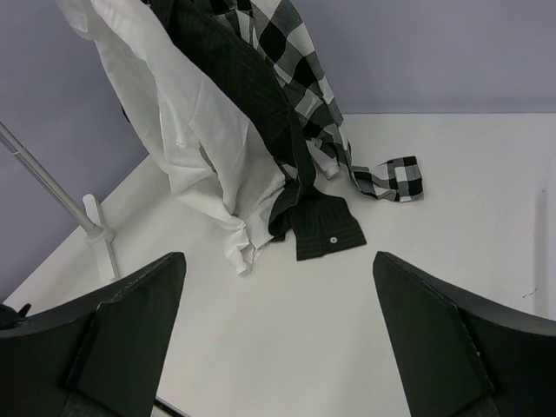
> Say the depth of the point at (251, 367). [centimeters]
47.1 centimeters.
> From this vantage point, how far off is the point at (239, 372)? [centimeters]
47.2 centimeters.
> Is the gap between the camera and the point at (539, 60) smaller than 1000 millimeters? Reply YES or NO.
YES.
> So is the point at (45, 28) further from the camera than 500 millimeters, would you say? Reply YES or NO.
YES.
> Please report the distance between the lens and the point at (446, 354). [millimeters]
85 millimeters.
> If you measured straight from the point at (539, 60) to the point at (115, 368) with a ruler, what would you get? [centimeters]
78.5 centimeters.
